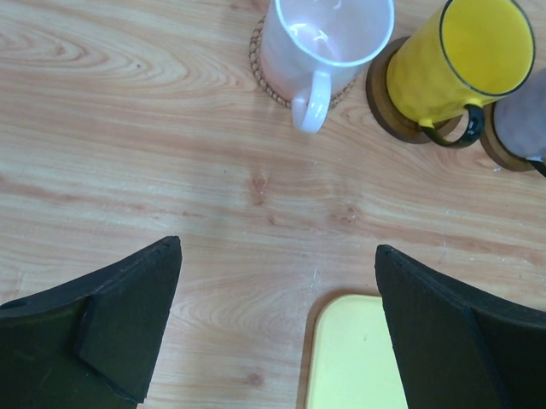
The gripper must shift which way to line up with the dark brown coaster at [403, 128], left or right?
right
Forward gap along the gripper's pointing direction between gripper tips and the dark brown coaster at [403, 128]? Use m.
0.191
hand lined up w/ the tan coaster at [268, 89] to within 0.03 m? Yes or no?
no
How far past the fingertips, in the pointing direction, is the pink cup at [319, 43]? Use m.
0.243
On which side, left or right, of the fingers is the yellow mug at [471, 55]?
right
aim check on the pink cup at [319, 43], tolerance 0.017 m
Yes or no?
no
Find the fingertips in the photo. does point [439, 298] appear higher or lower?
lower
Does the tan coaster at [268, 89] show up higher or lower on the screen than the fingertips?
higher
